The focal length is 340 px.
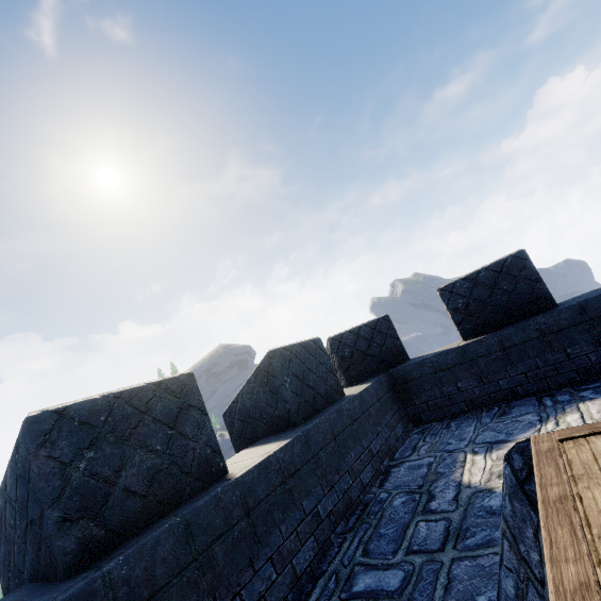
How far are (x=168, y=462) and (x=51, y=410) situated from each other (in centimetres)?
92

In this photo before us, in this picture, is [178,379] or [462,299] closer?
[178,379]

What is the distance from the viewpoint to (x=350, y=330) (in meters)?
6.52

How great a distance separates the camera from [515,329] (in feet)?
16.8

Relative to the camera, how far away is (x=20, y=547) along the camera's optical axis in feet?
6.98

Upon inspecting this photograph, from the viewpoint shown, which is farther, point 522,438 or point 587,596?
point 522,438

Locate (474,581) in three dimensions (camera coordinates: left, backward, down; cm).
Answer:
(-107, -211, 175)

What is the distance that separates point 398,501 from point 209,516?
210 cm

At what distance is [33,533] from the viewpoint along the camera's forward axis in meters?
2.01

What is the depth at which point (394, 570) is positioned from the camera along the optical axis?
2.49 meters

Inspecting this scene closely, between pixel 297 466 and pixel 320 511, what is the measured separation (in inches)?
19.0

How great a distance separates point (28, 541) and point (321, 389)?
3346 millimetres

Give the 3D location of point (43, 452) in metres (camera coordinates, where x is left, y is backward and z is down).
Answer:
(1.59, -1.99, 0.94)

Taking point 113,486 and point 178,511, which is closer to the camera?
point 113,486

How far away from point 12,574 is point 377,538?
2804mm

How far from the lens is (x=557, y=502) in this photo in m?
2.48

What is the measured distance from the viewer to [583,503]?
2431 millimetres

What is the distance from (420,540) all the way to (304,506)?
1001 mm

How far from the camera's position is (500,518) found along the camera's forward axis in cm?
261

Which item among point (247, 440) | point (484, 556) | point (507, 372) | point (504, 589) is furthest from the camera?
point (507, 372)

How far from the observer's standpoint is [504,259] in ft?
17.7

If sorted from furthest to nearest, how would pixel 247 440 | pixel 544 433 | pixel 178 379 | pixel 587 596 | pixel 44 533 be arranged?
pixel 247 440, pixel 544 433, pixel 178 379, pixel 44 533, pixel 587 596

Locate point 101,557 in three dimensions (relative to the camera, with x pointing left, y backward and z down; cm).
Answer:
(122, -198, 158)
